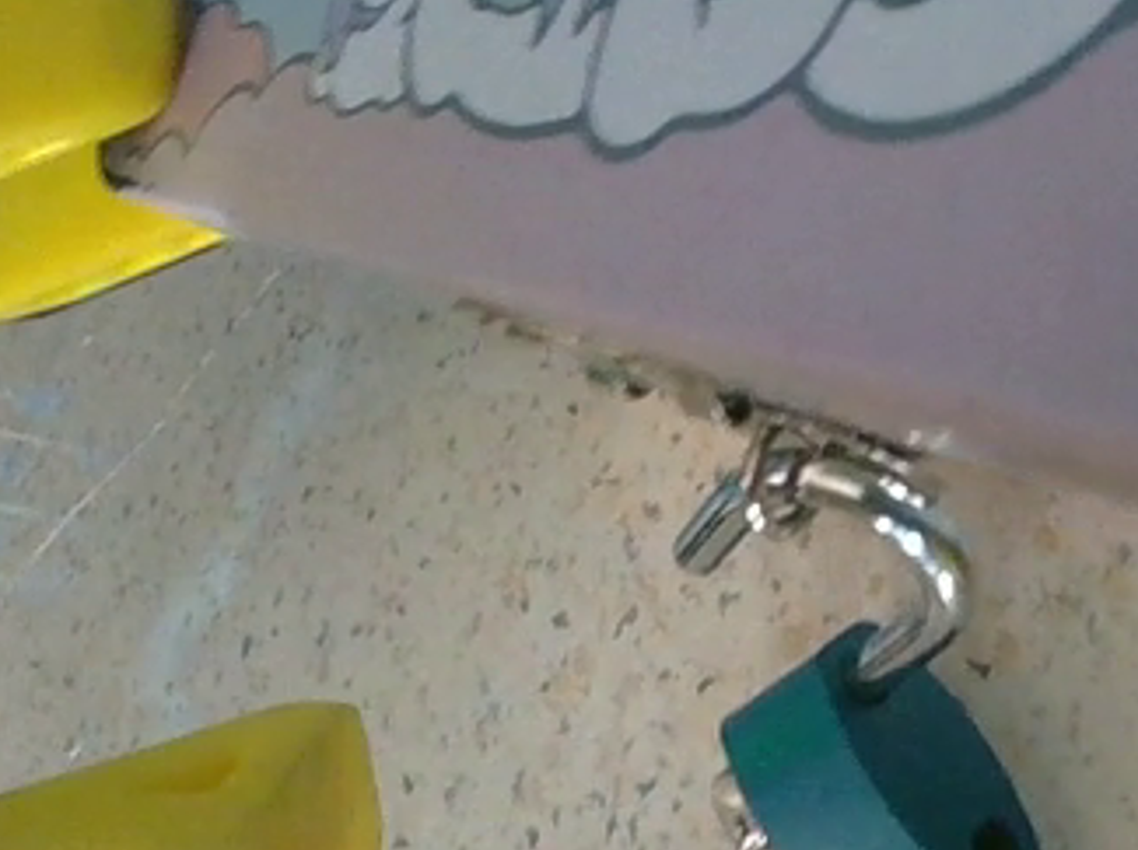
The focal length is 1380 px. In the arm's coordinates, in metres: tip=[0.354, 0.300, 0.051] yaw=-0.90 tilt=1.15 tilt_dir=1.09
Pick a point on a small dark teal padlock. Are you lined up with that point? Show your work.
Small dark teal padlock: pixel (866, 799)
Going straight down, the gripper lands at: (1098, 828)
Offset right in the picture ≈ -0.009 m
Offset up in the picture ≈ 0.001 m
Picture right, in the arm's axes = (cos(yaw), sin(yaw)) = (cos(-0.90), sin(-0.90)) = (0.622, -0.783)
Picture up, in the arm's axes = (-sin(yaw), cos(yaw)) = (0.783, 0.622)
Move = offset right × picture right + offset up × picture up = -0.009 × (0.622, -0.783) + 0.001 × (0.783, 0.622) = (-0.005, 0.008) m
New position = tip + move = (0.354, 0.300) + (-0.005, 0.008) = (0.349, 0.308) m
Length of the move = √((-0.005)² + 0.008²) = 0.009 m
Lined up (within 0.02 m)? 0.009 < 0.02, so yes
